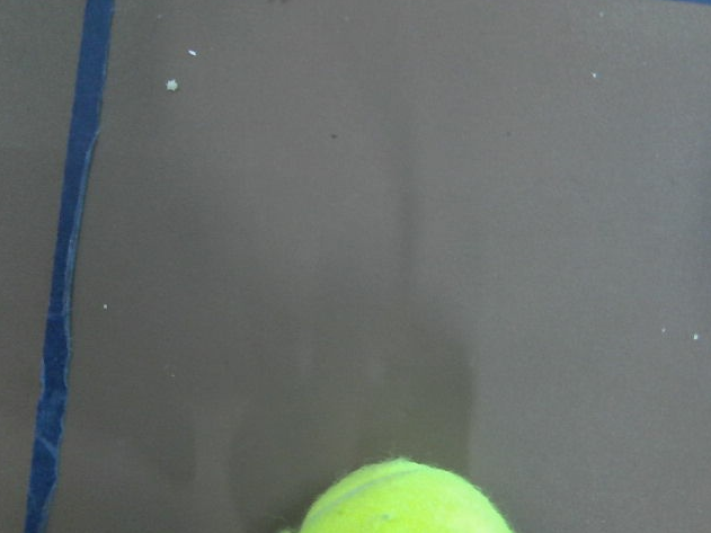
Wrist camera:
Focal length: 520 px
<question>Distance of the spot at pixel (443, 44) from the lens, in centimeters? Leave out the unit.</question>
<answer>17.7</answer>
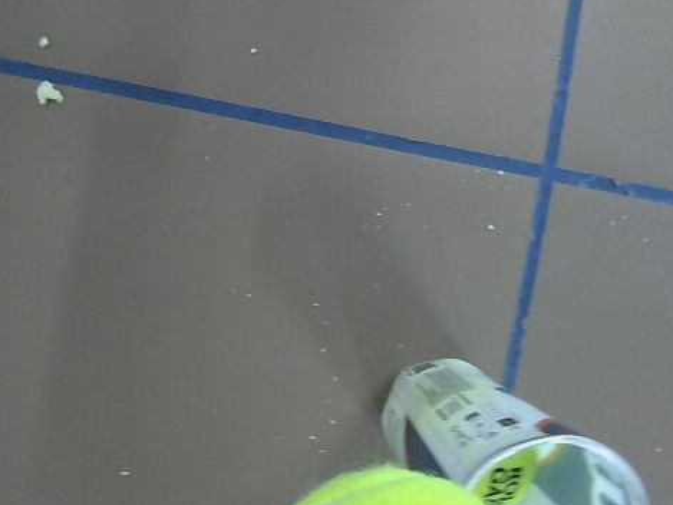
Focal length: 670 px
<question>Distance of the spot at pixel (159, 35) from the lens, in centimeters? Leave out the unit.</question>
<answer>43.5</answer>
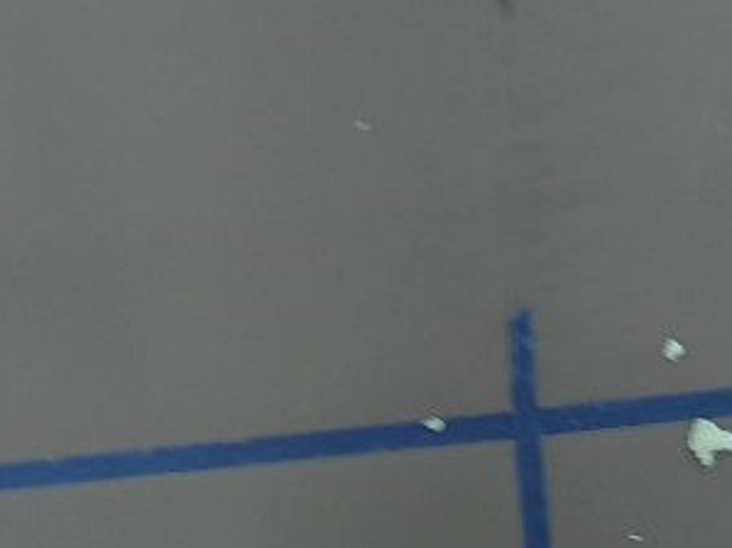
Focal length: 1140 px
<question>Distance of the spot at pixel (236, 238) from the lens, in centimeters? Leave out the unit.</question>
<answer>40.1</answer>
